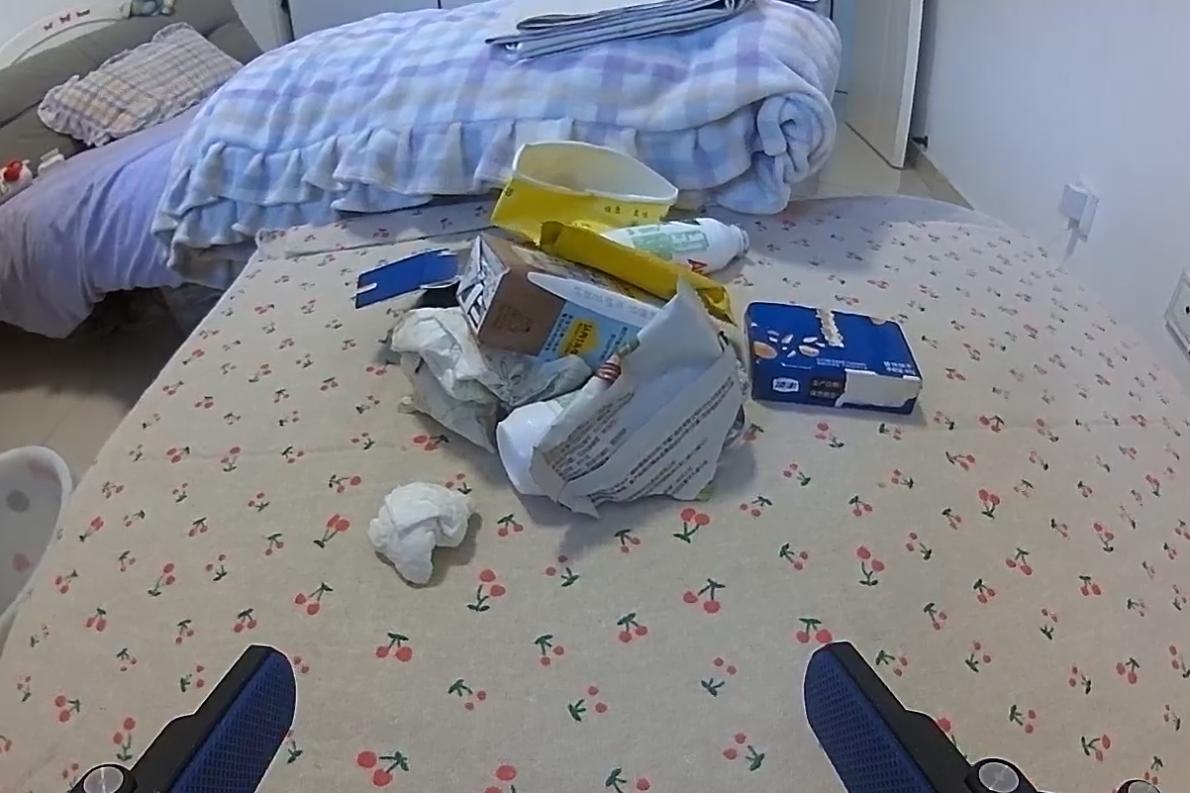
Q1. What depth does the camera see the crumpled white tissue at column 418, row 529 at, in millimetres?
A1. 226 millimetres

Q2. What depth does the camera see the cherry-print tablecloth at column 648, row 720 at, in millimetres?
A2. 186 millimetres

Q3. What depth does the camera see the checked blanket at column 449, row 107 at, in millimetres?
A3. 420 millimetres

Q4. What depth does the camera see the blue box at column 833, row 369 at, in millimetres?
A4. 276 millimetres

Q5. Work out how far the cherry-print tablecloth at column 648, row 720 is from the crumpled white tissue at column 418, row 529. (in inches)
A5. 4 inches

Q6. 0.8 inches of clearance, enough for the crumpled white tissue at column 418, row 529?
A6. no

